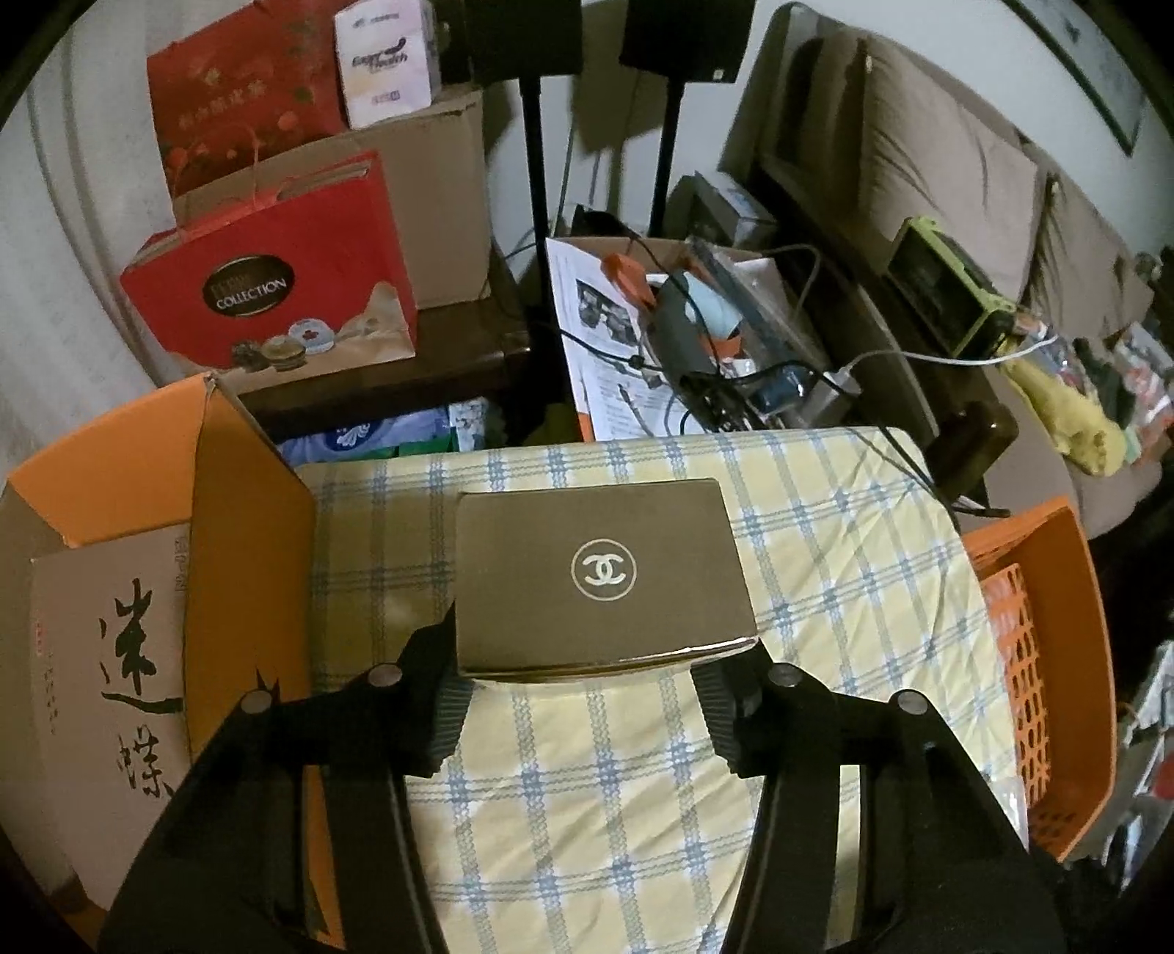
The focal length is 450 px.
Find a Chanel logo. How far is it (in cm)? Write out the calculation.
Position in the image: (605, 564)
Opposite edges: (571, 570), (636, 570)
Size in pixels = 636 - 571 = 65 px
Physical size ≈ 1.1 cm
Distance from the camera = focal length · physical size / size in pixels = 450 · 1.1 / 65 = 7.6 cm
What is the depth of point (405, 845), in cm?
4.0
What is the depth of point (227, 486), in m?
0.12
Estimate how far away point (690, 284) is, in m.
0.52
